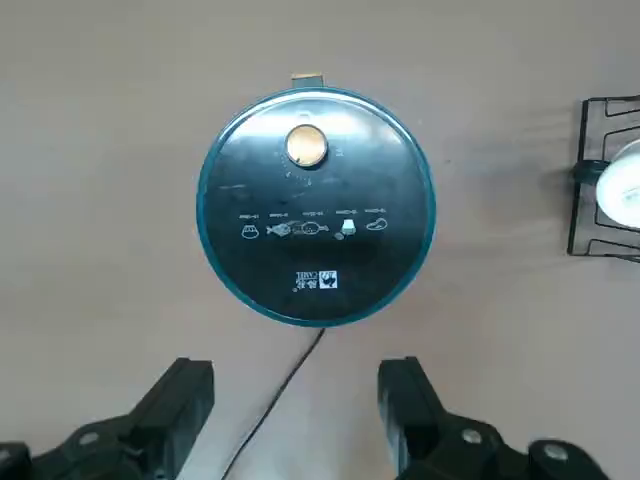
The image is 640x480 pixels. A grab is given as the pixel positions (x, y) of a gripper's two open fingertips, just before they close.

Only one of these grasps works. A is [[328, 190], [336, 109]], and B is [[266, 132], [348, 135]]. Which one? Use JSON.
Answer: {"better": "B", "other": "slips"}

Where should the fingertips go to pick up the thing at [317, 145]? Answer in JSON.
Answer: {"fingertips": [[284, 172], [330, 122]]}

